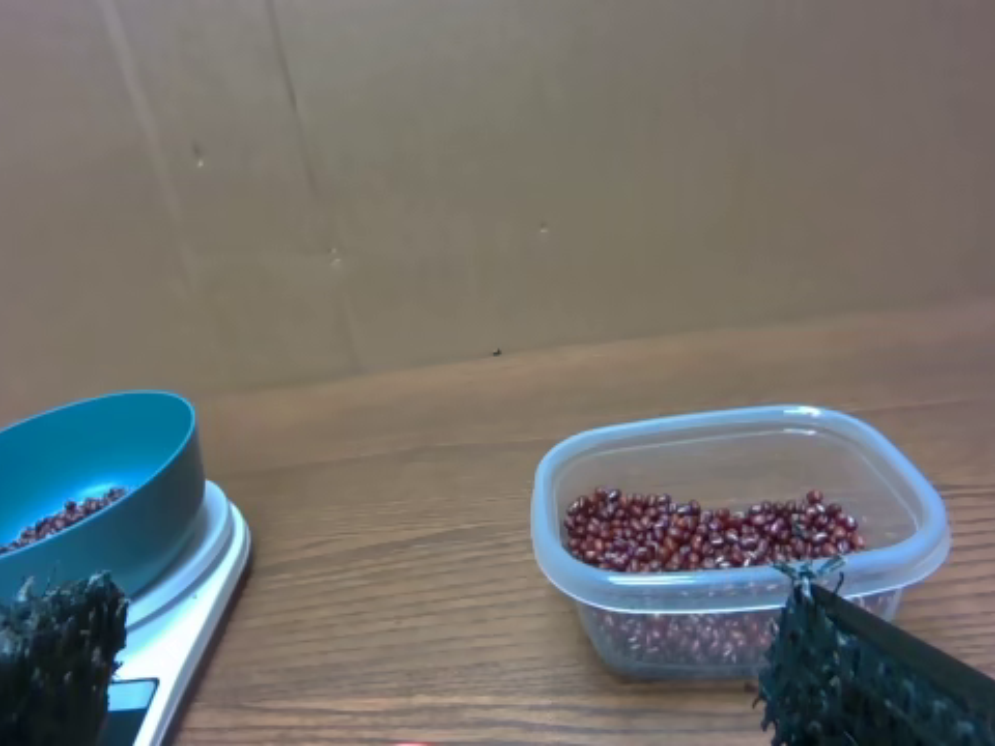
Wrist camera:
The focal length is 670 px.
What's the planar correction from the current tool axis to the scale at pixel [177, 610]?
left by 0.149 m / down by 0.194 m
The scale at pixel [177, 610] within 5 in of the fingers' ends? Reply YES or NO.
NO
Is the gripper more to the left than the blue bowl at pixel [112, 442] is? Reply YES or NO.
NO
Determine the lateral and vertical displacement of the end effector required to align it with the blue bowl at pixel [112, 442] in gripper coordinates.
left by 0.226 m / down by 0.154 m
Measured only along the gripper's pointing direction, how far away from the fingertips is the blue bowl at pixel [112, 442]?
about 0.306 m
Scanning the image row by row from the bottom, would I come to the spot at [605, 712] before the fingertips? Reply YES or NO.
YES
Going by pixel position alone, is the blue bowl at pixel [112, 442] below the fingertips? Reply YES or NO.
NO
